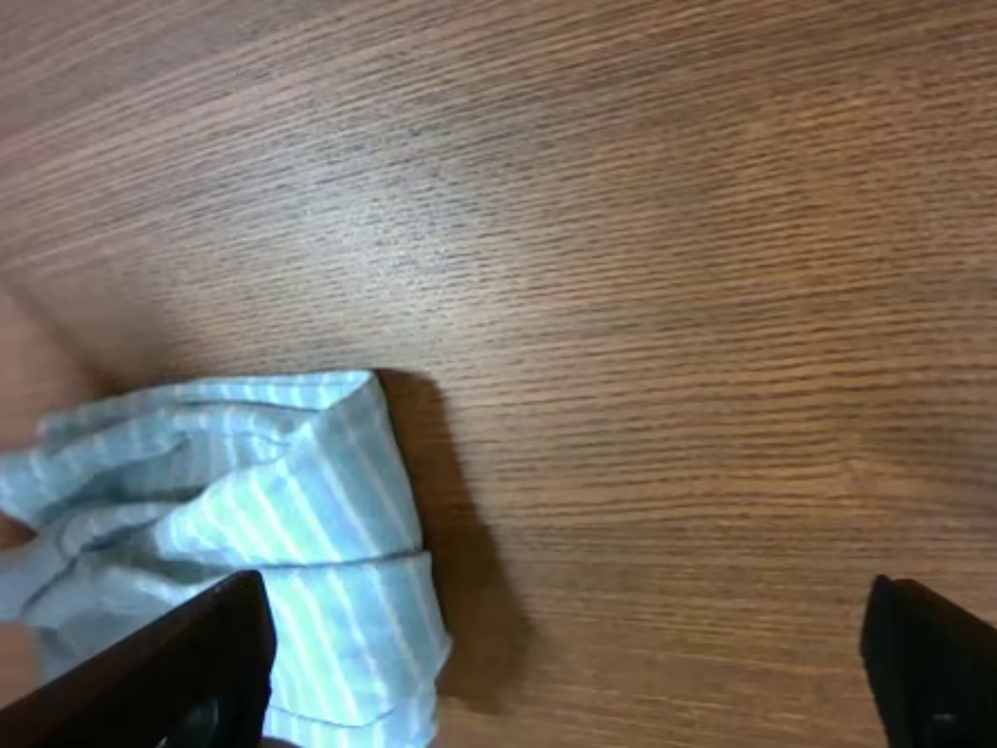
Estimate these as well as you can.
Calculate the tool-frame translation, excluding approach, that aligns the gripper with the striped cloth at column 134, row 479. Left: 146 mm, then down: 65 mm.
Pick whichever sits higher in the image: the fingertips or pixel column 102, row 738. The fingertips.
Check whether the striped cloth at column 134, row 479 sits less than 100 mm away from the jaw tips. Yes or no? No.
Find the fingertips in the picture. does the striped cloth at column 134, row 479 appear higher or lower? Higher.
